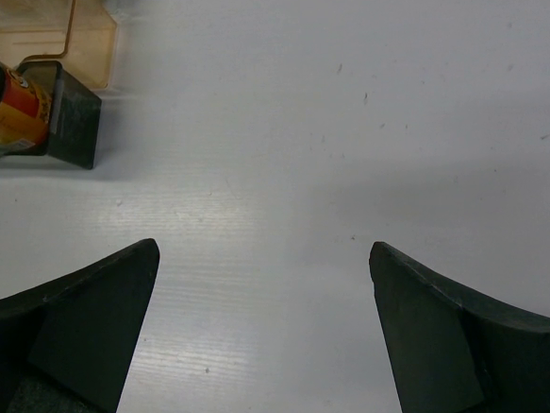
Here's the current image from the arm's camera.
> What distance is there between point (353,192) and point (360,284)?
[A] 2 inches
[B] 3 inches
[B] 3 inches
> What distance is there between point (322,17) and point (189,348)?
[A] 12 inches
[B] 7 inches
[C] 4 inches
[A] 12 inches
> What distance is there between point (365,117) and point (33,160)?
[A] 1 inch
[B] 6 inches
[C] 3 inches
[D] 12 inches
[D] 12 inches
> distance camera point (360,284)
[A] 19 inches
[B] 12 inches
[B] 12 inches
> Point (189,348) — depth?
[A] 19 inches
[B] 12 inches
[B] 12 inches
> Tell me how far into the scene point (341,60) sits, measured from the camera.
[A] 20 inches
[B] 30 inches
[C] 46 inches
[D] 13 inches
[D] 13 inches
> Say whether point (322,17) is located less than 20 inches from the camera that shot this.
[A] No
[B] Yes
[B] Yes
